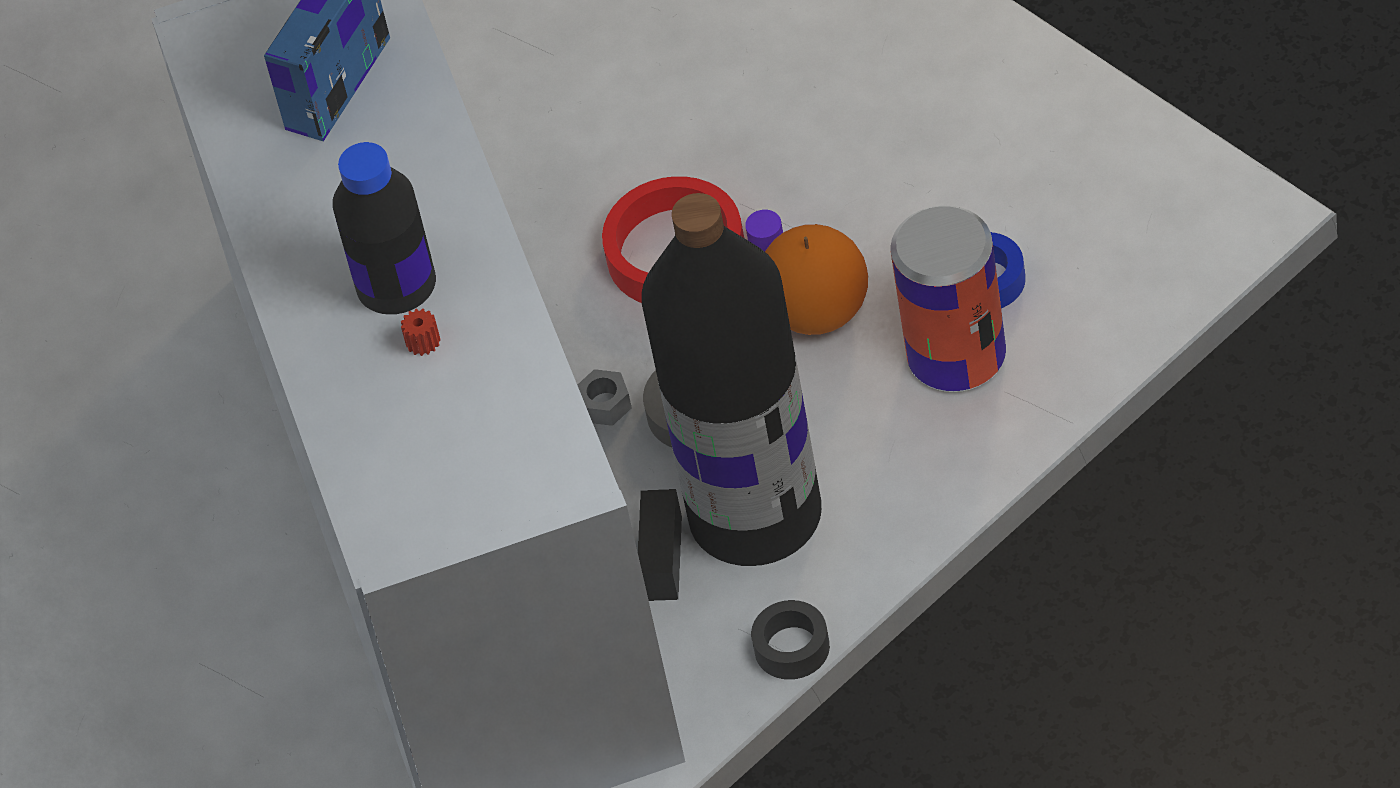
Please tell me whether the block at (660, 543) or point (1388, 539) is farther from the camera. Point (1388, 539)
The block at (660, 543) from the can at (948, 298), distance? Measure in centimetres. About 24 centimeters
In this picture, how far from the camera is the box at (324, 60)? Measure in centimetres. About 333 centimeters
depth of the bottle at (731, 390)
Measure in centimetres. About 332 centimeters
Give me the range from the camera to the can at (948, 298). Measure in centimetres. About 345 centimeters
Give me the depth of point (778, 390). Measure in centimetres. About 335 centimeters
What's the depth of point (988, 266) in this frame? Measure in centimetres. About 345 centimeters
